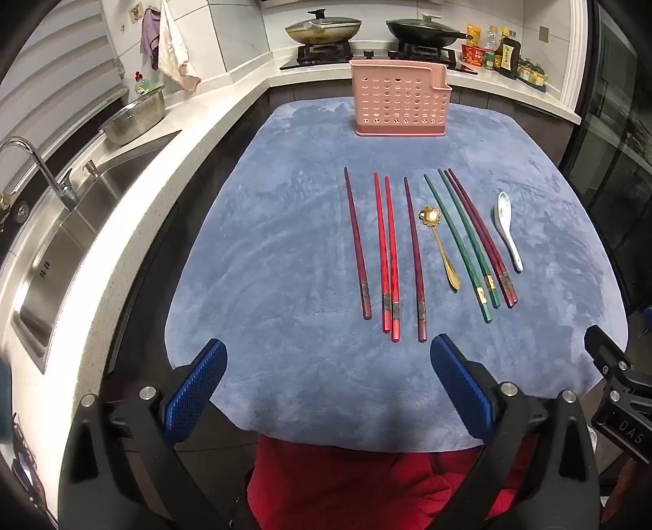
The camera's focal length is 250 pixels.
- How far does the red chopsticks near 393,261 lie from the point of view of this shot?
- 271 mm
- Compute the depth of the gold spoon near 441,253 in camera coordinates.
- 272 mm
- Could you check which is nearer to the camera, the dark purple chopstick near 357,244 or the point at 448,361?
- the point at 448,361
